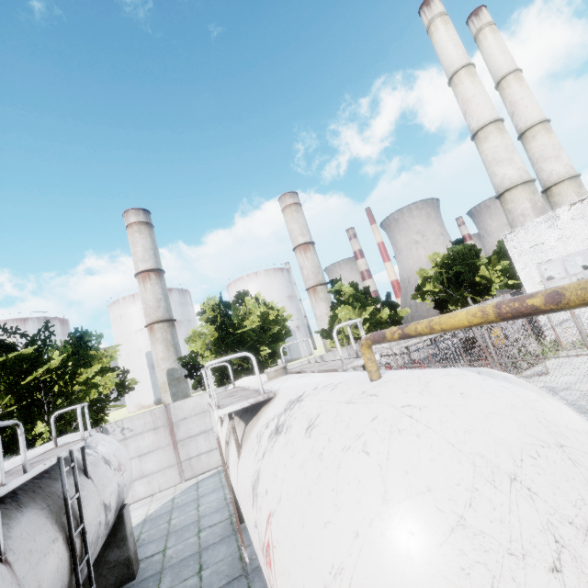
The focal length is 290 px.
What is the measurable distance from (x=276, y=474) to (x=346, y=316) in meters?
18.1

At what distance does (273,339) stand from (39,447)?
14.0 meters

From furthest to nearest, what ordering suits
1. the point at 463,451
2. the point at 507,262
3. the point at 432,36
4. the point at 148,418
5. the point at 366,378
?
the point at 432,36, the point at 507,262, the point at 148,418, the point at 366,378, the point at 463,451

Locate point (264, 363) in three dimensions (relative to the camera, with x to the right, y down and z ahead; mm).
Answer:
(-2001, 4649, 19703)

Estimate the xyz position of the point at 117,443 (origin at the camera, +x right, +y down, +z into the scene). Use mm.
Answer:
(-5771, 4872, 9594)

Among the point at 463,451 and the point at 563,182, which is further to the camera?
the point at 563,182

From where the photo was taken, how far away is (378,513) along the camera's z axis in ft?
5.94

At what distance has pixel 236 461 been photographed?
197 inches

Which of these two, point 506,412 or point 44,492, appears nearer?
point 506,412

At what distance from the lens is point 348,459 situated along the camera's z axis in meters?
2.12

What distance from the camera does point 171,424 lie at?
14.8 meters

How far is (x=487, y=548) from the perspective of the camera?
1562 millimetres

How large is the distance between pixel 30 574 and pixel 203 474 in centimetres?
1191

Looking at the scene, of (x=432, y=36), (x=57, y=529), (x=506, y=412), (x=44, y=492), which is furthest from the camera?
(x=432, y=36)

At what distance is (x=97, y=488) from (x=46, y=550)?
2605mm

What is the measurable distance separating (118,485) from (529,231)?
24968 mm

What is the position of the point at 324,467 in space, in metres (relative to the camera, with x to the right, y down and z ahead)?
(0.24, 1.37, 2.32)

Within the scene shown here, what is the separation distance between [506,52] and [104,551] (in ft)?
154

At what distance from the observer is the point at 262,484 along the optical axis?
11.0ft

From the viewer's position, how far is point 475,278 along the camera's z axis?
2589 cm

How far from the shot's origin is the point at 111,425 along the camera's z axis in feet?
46.4

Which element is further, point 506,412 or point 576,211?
point 576,211

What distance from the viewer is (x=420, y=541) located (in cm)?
165
